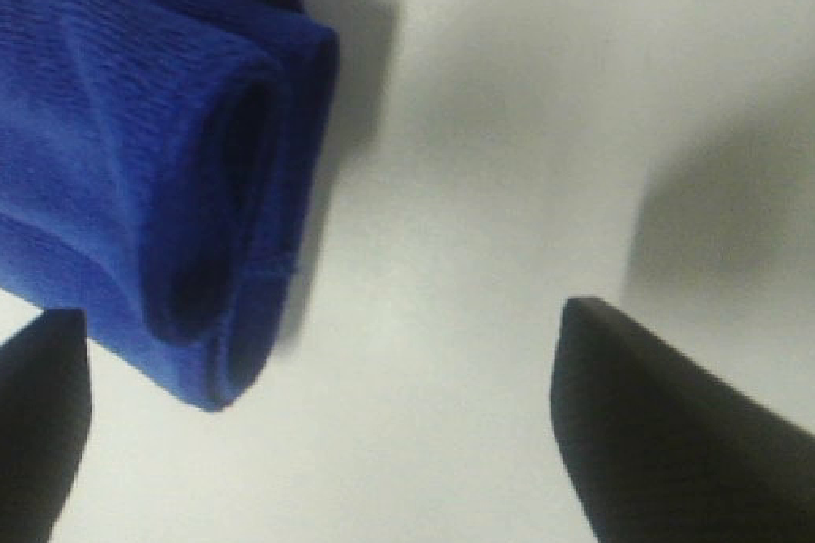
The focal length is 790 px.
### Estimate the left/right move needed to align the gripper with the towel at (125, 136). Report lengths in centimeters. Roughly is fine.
Left: 3 centimeters

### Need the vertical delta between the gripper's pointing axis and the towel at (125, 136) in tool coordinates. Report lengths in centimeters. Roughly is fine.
Up: 3 centimeters

